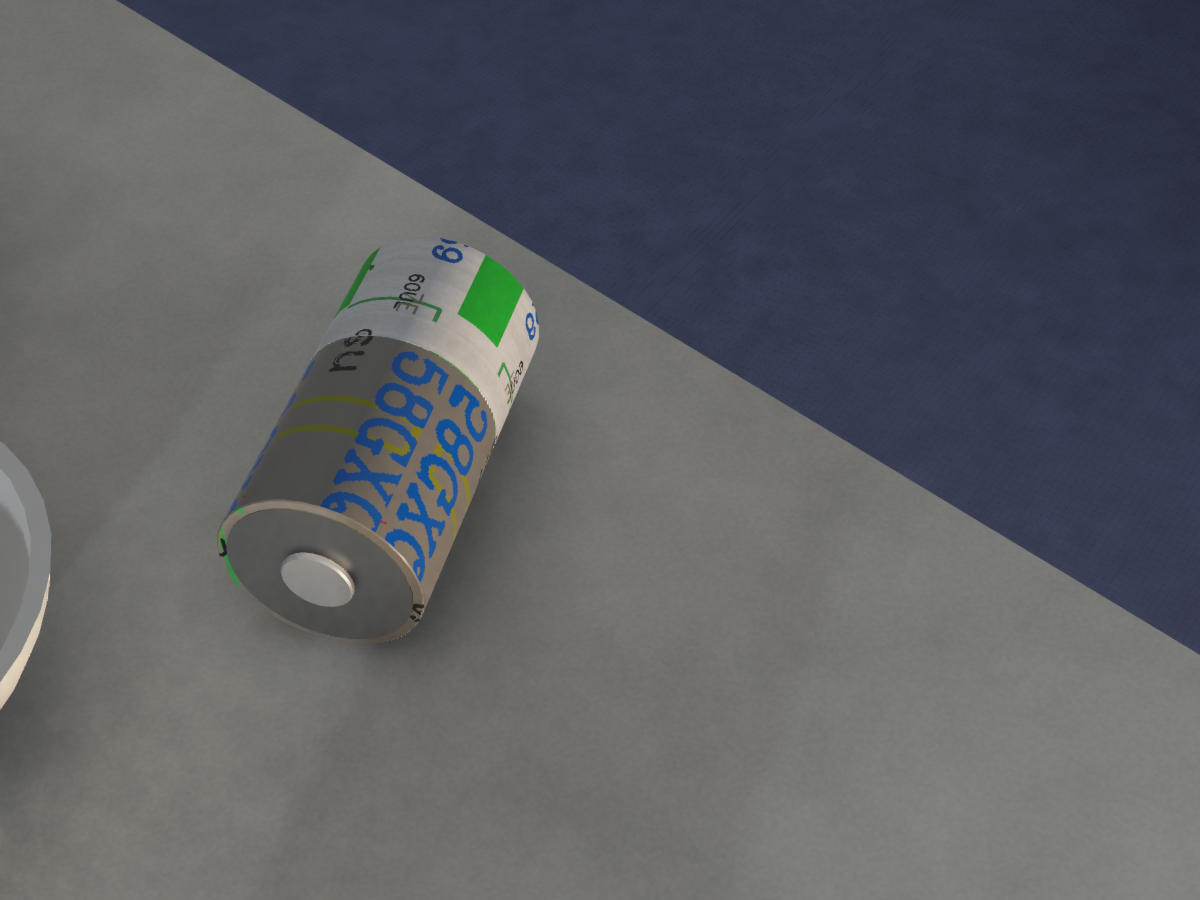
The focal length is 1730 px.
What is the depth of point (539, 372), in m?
0.312
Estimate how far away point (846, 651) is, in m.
0.268
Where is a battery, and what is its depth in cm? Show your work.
Location: (382, 443)
Edges: (291, 625), (491, 258)
Apparent span = sqrt((491 - 291)**2 + (625 - 258)**2) = 418 px
Physical span ~ 6.8 cm
Depth = focal length * physical span / apparent span = 1730 * 6.8 / 418 = 28.1 cm
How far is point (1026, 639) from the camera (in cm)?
26.8
